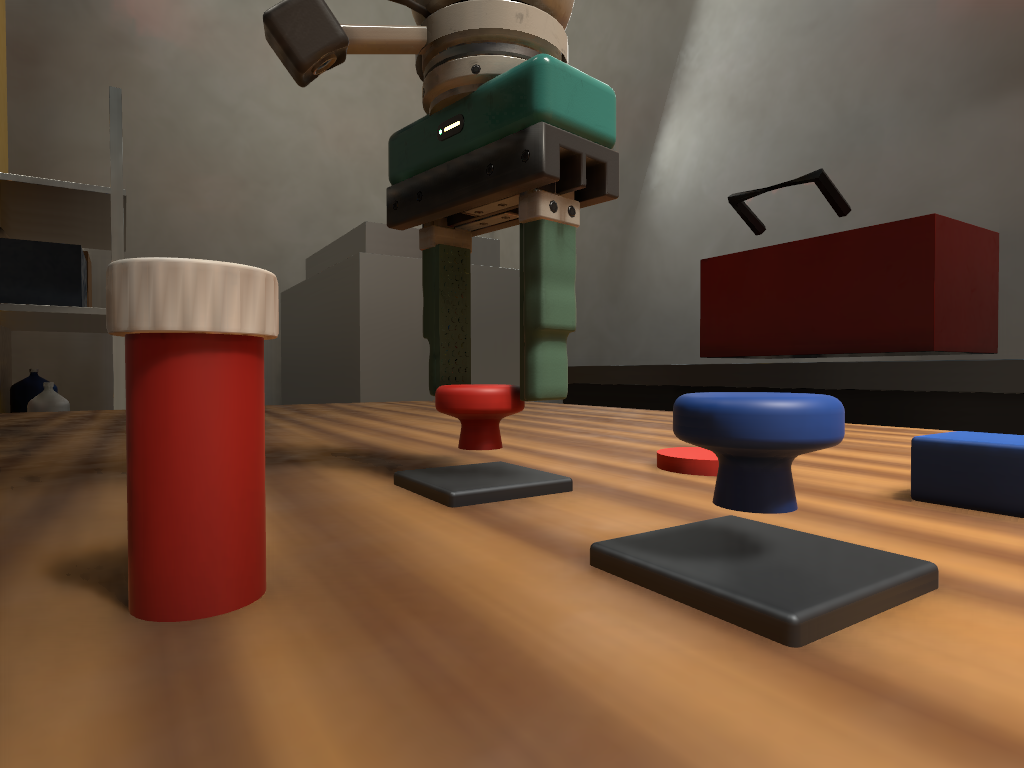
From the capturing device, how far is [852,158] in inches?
113.12

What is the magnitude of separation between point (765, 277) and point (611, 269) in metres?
2.926

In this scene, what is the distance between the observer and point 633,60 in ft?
13.422

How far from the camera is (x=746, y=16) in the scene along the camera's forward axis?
131.88 inches

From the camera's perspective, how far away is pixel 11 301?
2224mm

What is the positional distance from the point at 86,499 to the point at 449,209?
0.637 ft

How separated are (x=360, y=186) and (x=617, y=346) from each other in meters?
2.519

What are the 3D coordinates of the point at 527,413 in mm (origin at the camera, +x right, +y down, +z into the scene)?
(20, 37, 760)

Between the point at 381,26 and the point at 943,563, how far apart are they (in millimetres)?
271

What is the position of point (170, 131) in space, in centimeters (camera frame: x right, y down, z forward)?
(-239.7, -177.2, 422.4)

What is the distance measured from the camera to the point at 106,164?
402.7 cm

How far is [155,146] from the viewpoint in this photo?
4177 millimetres

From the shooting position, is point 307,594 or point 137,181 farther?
point 137,181

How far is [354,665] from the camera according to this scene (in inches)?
4.18

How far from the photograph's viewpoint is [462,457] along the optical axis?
1.203 feet

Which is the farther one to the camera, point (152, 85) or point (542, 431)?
point (152, 85)

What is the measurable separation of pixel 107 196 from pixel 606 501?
2.675m

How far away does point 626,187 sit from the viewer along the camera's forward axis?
4.162m

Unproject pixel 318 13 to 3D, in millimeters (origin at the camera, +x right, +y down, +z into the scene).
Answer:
(-73, -139, 226)

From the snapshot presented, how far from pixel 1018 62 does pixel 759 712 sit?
3234 millimetres

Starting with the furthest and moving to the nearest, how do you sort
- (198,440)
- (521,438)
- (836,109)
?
(836,109) → (521,438) → (198,440)

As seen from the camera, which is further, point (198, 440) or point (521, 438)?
point (521, 438)

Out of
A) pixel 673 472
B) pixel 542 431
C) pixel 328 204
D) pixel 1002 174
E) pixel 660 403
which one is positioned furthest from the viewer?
pixel 328 204
